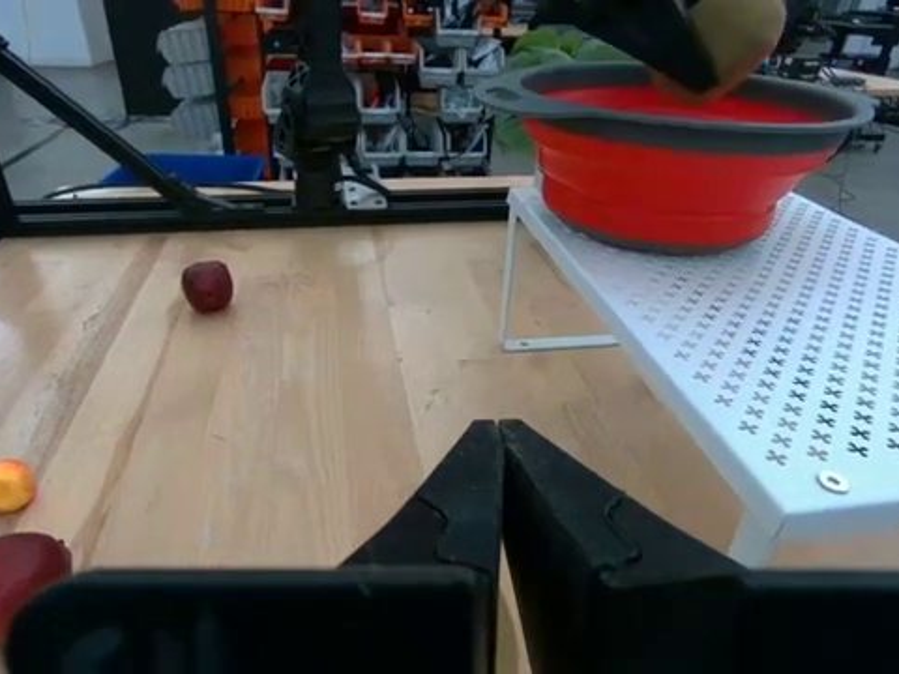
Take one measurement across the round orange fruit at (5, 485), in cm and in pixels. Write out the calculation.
Physical size ≈ 2.9 cm
Endpoints: (5, 459), (5, 512)
Size in pixels = 512 - 459 = 53 px
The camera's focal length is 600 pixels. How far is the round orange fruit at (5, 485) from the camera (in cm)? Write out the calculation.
Distance = focal length × physical size / size in pixels = 600 × 2.9 / 53 = 32.8 cm
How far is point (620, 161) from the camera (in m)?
0.303
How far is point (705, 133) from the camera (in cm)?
27.8
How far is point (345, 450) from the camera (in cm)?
40.1
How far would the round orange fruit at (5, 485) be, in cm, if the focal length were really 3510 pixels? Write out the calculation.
Distance = focal length × physical size / size in pixels = 3510 × 2.9 / 53 = 192.1 cm
